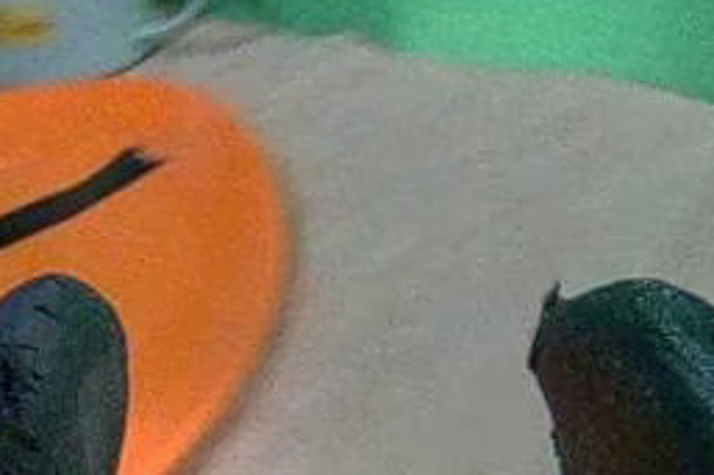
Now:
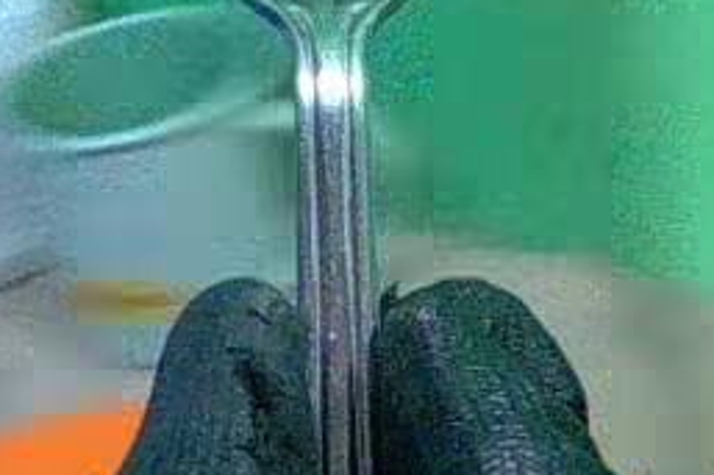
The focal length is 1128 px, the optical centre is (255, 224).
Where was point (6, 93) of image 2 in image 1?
out of view
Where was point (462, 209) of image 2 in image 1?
out of view
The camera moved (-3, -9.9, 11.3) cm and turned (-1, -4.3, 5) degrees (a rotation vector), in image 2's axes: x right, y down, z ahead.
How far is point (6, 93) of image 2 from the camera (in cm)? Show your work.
In image 1: out of view, so can't triangulate
Depth ≈ 35.0 cm
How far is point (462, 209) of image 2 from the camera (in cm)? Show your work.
In image 1: out of view, so can't triangulate
Depth ≈ 35.1 cm
